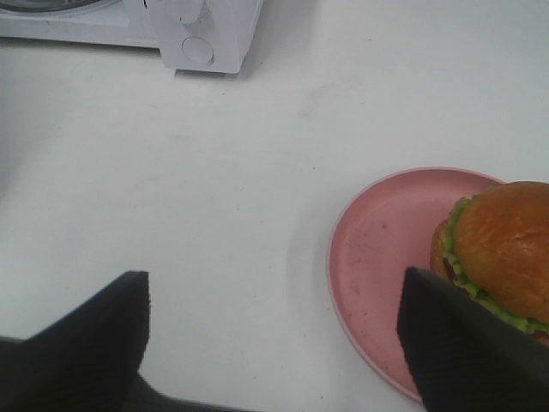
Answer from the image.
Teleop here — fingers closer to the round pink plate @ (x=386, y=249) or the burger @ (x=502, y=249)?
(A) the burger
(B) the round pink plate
(A)

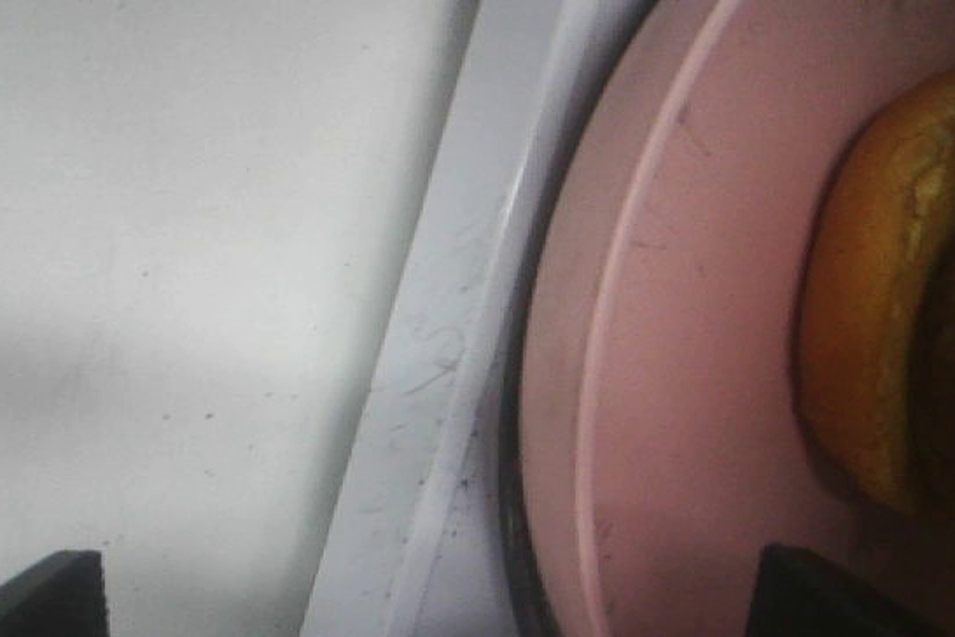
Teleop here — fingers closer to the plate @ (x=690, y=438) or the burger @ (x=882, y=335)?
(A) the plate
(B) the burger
(A)

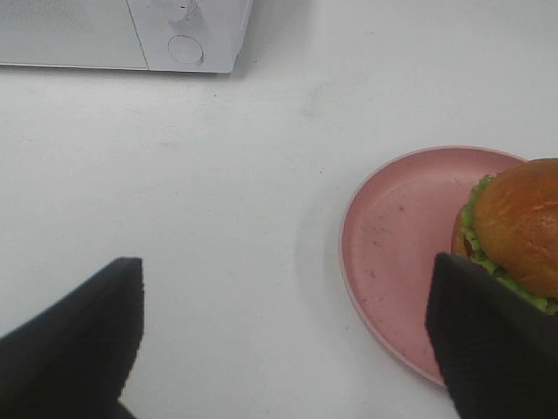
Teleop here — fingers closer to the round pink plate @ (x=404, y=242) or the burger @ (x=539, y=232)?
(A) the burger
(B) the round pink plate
(A)

